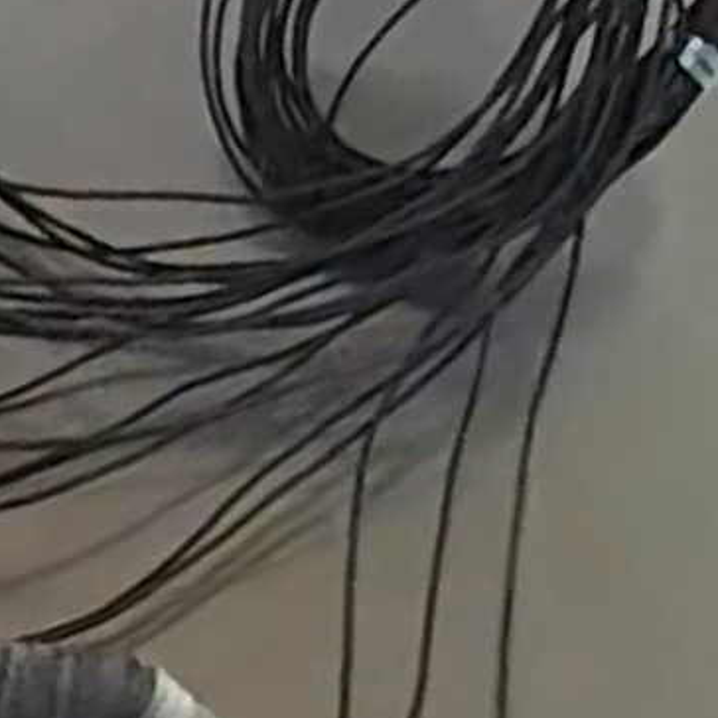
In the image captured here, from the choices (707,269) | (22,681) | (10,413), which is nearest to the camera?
(22,681)

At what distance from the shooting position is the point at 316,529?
1.554ft

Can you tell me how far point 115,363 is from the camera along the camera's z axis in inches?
18.65

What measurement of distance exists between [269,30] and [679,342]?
17.8cm

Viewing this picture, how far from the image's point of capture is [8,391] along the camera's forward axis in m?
0.47

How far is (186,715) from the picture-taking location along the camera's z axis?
13.78 inches

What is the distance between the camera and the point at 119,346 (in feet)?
1.55

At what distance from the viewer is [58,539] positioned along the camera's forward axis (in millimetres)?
465

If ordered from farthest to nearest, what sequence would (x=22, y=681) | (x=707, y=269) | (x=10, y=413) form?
(x=707, y=269)
(x=10, y=413)
(x=22, y=681)

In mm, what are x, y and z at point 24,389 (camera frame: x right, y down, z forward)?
(-100, 9, 469)

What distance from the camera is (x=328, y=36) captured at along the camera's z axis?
20.76 inches

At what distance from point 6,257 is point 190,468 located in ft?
0.28

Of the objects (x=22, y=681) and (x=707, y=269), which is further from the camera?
(x=707, y=269)

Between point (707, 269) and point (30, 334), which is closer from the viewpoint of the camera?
point (30, 334)

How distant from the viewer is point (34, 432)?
0.47m

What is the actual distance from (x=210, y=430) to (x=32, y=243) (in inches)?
3.18

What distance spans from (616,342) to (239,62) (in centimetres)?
16.4

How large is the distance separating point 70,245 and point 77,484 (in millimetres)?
74

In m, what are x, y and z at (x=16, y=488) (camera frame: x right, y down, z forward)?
(-0.102, 0.038, 0.465)

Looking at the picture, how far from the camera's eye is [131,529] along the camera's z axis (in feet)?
1.54

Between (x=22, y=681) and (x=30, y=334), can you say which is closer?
(x=22, y=681)

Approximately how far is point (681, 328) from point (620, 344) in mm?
22

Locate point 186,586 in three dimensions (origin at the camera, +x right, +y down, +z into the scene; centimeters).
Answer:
(-5.1, 6.7, 46.1)
